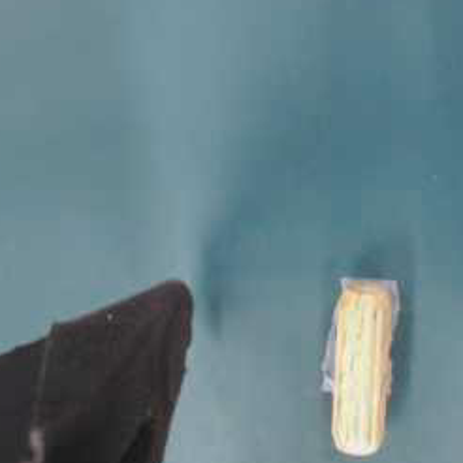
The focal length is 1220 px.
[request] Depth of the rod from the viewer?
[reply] ~0.151 metres
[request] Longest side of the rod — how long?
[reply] ~0.022 metres
